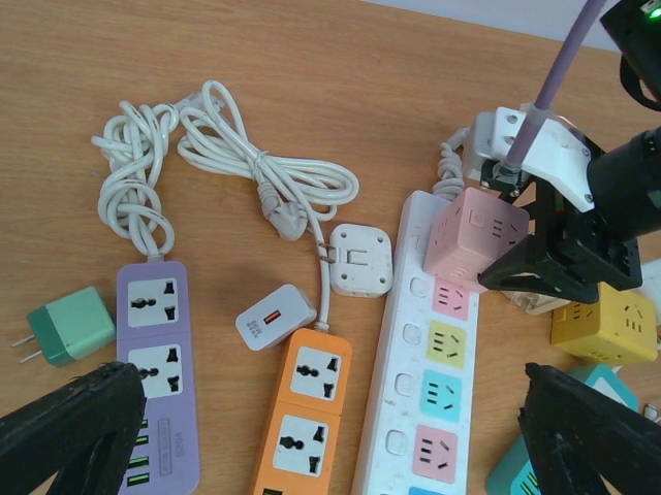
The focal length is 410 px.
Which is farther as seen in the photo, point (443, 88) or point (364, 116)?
point (443, 88)

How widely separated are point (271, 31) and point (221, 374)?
392 mm

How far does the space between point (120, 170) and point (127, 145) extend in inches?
1.01

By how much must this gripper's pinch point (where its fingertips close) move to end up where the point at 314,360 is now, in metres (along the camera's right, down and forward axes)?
(-0.010, 0.053, 0.206)

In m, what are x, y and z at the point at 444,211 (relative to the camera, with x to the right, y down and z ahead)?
(0.103, -0.029, 0.355)

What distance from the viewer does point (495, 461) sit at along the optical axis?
33.3 centimetres

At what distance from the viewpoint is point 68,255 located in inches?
12.53

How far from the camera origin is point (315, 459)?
0.274 metres

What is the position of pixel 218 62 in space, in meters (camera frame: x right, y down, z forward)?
(-0.119, -0.199, 0.438)

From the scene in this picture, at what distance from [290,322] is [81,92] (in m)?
0.306

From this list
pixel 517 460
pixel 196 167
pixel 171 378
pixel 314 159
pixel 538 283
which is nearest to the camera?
pixel 171 378

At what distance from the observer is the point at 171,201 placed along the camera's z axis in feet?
1.175

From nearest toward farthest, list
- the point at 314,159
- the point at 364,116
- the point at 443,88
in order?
1. the point at 314,159
2. the point at 364,116
3. the point at 443,88

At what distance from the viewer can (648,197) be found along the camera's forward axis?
22.5 cm

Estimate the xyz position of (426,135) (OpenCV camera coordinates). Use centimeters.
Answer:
(11.5, -12.7, 47.0)

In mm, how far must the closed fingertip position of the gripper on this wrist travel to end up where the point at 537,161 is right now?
207

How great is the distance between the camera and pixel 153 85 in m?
0.405

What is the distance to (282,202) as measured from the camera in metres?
0.351

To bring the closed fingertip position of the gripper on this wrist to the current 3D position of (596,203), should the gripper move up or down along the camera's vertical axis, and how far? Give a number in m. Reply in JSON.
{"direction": "up", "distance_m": 0.059}

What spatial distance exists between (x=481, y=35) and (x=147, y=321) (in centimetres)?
58.2

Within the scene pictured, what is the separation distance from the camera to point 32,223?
0.321m

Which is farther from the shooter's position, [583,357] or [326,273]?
[583,357]

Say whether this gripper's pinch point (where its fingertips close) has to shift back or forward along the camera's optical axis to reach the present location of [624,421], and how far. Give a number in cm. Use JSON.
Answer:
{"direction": "back", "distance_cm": 3.0}

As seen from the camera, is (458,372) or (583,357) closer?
(458,372)

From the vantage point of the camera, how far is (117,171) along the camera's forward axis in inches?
12.42

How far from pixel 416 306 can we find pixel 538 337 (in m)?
0.146

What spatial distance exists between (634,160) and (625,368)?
27.5 centimetres
